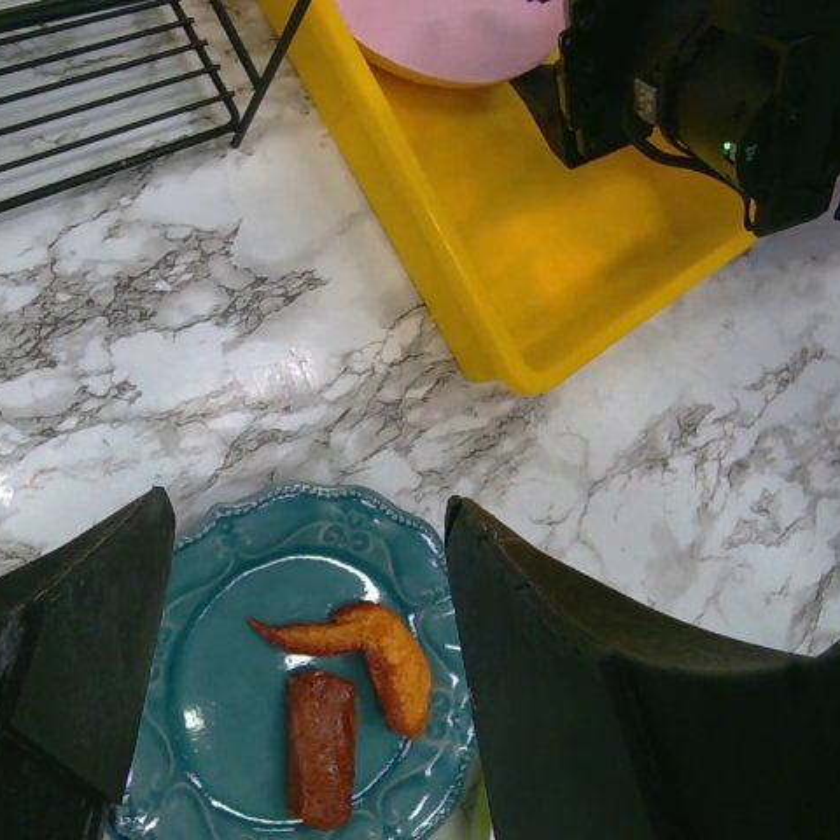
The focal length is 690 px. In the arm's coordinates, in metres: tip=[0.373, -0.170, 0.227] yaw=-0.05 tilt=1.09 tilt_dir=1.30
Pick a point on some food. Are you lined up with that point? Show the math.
Food: pixel (319, 699)
Going straight down, the gripper lands at: (154, 534)
Gap right in the picture ≈ 0.079 m
Gap up in the picture ≈ -0.080 m
Picture right, in the arm's axes = (cos(yaw), sin(yaw)) = (cos(-0.05), sin(-0.05)) = (0.999, -0.050)
Picture up, in the arm's axes = (-sin(yaw), cos(yaw)) = (0.050, 0.999)
Move = gap right · picture right + gap up · picture up = 0.079 · (0.999, -0.050) + (-0.080) · (0.050, 0.999) = (0.075, -0.084) m
New position = tip + move = (0.373, -0.170) + (0.075, -0.084) = (0.448, -0.254) m
Length of the move = √(0.075² + (-0.084)²) = 0.113 m
Lined up (within 0.02 m)? 0.113 ≥ 0.02, so no
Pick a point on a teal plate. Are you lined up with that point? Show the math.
Teal plate: pixel (296, 552)
Going straight down, the gripper lands at: (154, 534)
Gap right in the picture ≈ 0.071 m
Gap up in the picture ≈ -0.008 m
Picture right, in the arm's axes = (cos(yaw), sin(yaw)) = (cos(-0.05), sin(-0.05)) = (0.999, -0.050)
Picture up, in the arm's axes = (-sin(yaw), cos(yaw)) = (0.050, 0.999)
Move = gap right · picture right + gap up · picture up = 0.071 · (0.999, -0.050) + (-0.008) · (0.050, 0.999) = (0.071, -0.012) m
New position = tip + move = (0.373, -0.170) + (0.071, -0.012) = (0.444, -0.182) m
Length of the move = √(0.071² + (-0.012)²) = 0.072 m
Lined up (within 0.02 m)? 0.072 ≥ 0.02, so no
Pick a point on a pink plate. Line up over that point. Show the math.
Pink plate: pixel (440, 42)
Going straight down, the gripper lands at: (154, 534)
Gap right in the picture ≈ 0.151 m
Gap up in the picture ≈ 0.293 m
Picture right, in the arm's axes = (cos(yaw), sin(yaw)) = (cos(-0.05), sin(-0.05)) = (0.999, -0.050)
Picture up, in the arm's axes = (-sin(yaw), cos(yaw)) = (0.050, 0.999)
Move = gap right · picture right + gap up · picture up = 0.151 · (0.999, -0.050) + 0.293 · (0.050, 0.999) = (0.165, 0.285) m
New position = tip + move = (0.373, -0.170) + (0.165, 0.285) = (0.538, 0.115) m
Length of the move = √(0.165² + 0.285²) = 0.329 m
Lined up to begin with (within 0.02 m)? 0.329 ≥ 0.02, so no
